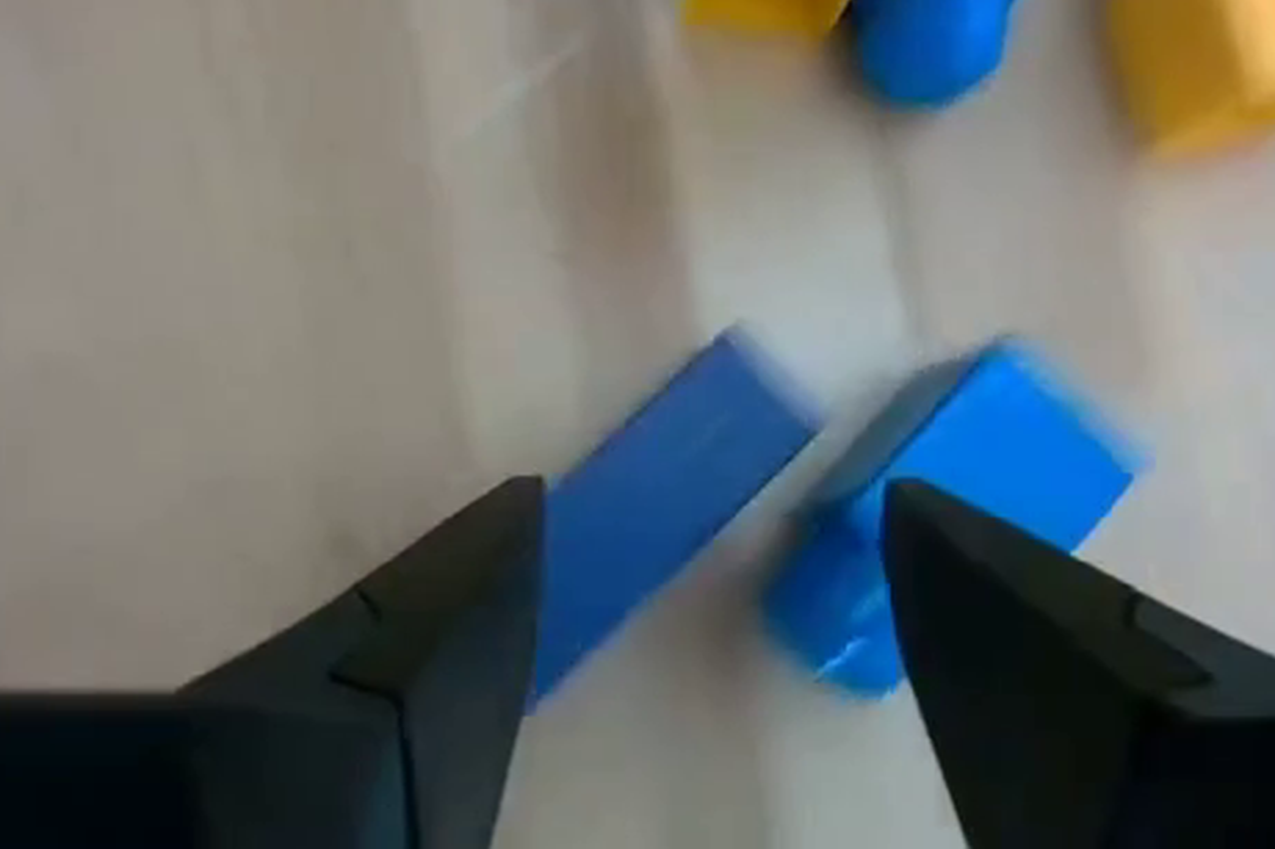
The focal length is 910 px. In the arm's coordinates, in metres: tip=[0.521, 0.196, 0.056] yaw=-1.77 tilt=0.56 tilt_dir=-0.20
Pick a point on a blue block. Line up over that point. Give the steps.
Blue block: pixel (645, 501)
Where the gripper would land: (697, 516)
Error right in the image ≈ -0.008 m
Error up in the image ≈ 0.003 m
Image right, in the arm's axes = (cos(yaw), sin(yaw)) = (cos(-1.77), sin(-1.77)) = (-0.198, -0.980)
Image up, in the arm's axes = (-sin(yaw), cos(yaw)) = (0.980, -0.198)
Move = error right * image right + error up * image up = -0.008 * (-0.198, -0.980) + 0.003 * (0.980, -0.198) = (0.005, 0.007) m
New position = tip + move = (0.521, 0.196) + (0.005, 0.007) = (0.526, 0.203) m
Length of the move = sqrt(0.005^2 + 0.007^2) = 0.009 m
Lined up before the move (within 0.02 m)? 0.009 < 0.02, so yes
